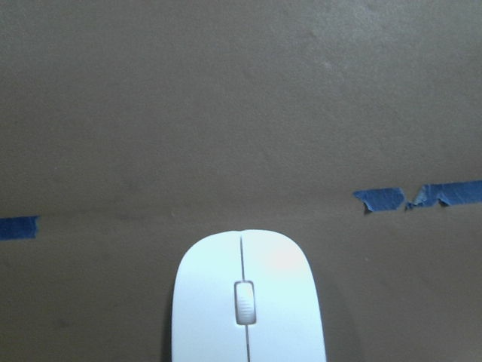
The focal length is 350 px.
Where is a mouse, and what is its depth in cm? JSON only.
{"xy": [246, 307], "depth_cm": 12.9}
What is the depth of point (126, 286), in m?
0.153
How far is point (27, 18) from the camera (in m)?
0.168
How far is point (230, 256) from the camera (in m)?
0.135
